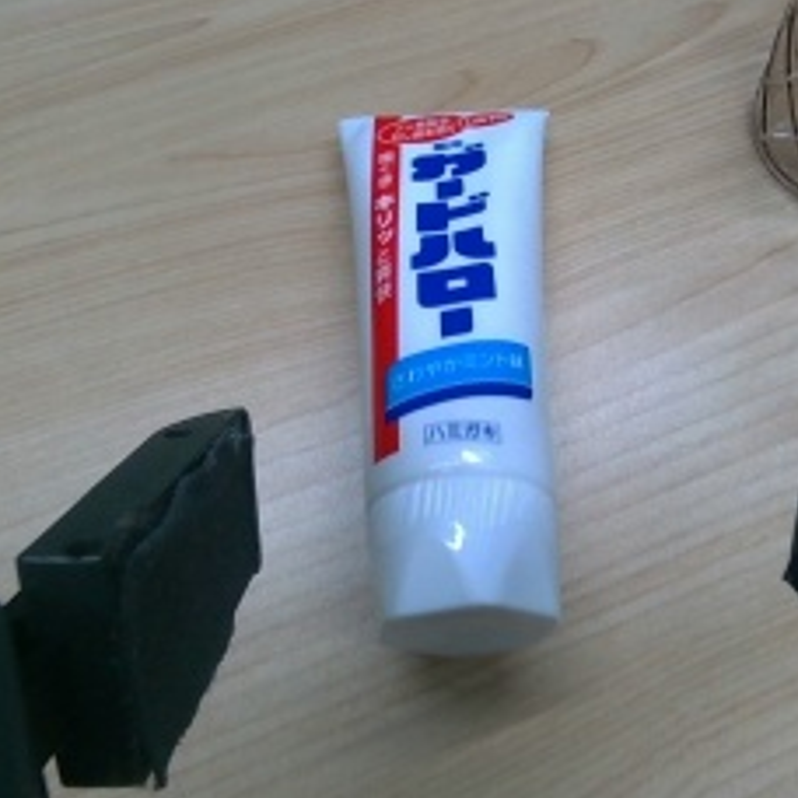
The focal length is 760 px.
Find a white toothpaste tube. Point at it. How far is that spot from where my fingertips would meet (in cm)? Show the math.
Where the fingertips would meet: at (520, 464), depth ~ 11.4 cm
White toothpaste tube: at (442, 169), depth ~ 19.8 cm
Ahead = object depth - fingertip depth = 19.8 - 11.4 = 8.4 cm
Right of the fingertips ~ -1.3 cm
Down from the fingertips ~ -7.1 cm
Total distance = sqrt(ahead**2 + right**2 + down**2) = sqrt(8.4**2 + (-1.3)**2 + (-7.1)**2) = 11.1 cm
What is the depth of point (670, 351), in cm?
19.9
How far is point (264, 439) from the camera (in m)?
0.189
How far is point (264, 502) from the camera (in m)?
0.183
